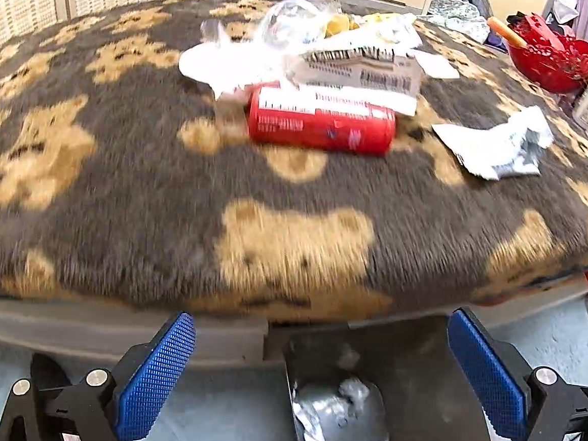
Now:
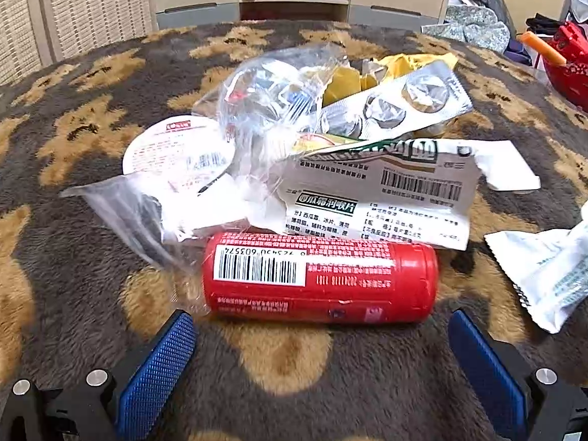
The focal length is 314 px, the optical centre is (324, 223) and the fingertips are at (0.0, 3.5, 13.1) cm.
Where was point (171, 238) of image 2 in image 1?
[224, 93]
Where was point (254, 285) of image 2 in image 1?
[283, 111]
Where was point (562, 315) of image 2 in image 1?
[491, 170]
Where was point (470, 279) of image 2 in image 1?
[421, 143]
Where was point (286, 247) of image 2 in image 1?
[303, 95]
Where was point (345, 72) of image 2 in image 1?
[339, 18]
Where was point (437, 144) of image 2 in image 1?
[394, 51]
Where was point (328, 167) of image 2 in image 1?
[326, 68]
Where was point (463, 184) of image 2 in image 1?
[412, 79]
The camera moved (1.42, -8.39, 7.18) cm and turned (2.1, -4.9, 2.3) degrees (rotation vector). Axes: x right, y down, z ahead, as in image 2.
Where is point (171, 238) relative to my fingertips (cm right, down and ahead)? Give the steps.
Match in image 1: (224, 93)
Lens distortion: too large to triangulate
Depth ≈ 12.7 cm
Right of the camera ≈ -6.8 cm
Down from the camera ≈ 0.7 cm
From the fingertips = (right, down, depth) − fingertips = (-6.8, 0.7, 12.7) − (0.0, 3.5, 13.1) = (-6.8, -2.8, -0.4) cm
Between the fingers? no
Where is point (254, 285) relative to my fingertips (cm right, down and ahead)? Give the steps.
Match in image 1: (283, 111)
Lens distortion: small
Corrected for the turn = (283, 111) rotated by (-2.1, 4.9, -2.3) degrees = (306, 126)
Disparity in y = 126 − 285 = -159 px
Pixels from centre = 126 − 223 = -97 px
Depth = (focal length × move down − pixels from centre × move ahead) / disparity = (314 × (-8.39) − (-97) × 7.18) / (-159) = (-2634.46 − (-696.46)) / (-159) = -1938 / (-159) = 12.2 cm
Right of the camera = (x − centre x) × depth / focal length = (254 − 324) × 12.2 / 314 = -2.7 cm
Down from the camera = (y − centre y) × depth / focal length = (285 − 223) × 12.2 / 314 = 2.4 cm
From the fingertips = (right, down, depth) − fingertips = (-2.7, 2.4, 12.2) − (0.0, 3.5, 13.1) = (-2.7, -1.1, -0.9) cm
Between the fingers? maybe
